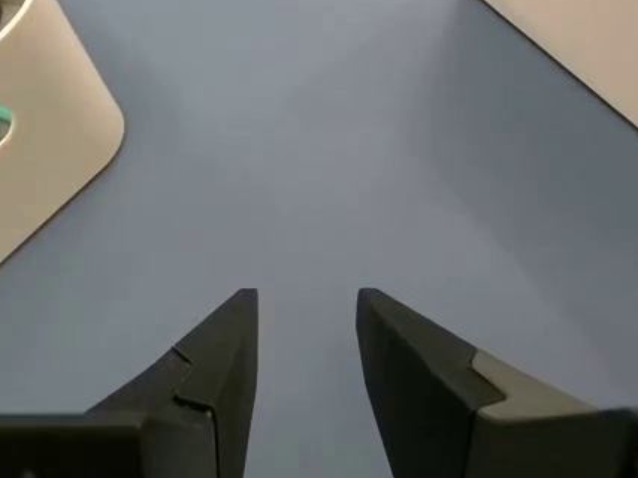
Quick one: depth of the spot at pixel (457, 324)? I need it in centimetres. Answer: Roughly 17.3cm from the viewpoint.
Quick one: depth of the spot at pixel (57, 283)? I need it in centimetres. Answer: Roughly 19.2cm from the viewpoint.
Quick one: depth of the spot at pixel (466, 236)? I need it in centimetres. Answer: Roughly 18.4cm from the viewpoint.
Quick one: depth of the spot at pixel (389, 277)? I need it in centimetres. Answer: Roughly 18.1cm from the viewpoint.
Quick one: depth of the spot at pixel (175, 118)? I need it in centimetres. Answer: Roughly 21.4cm from the viewpoint.
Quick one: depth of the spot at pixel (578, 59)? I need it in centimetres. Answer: Roughly 19.4cm from the viewpoint.
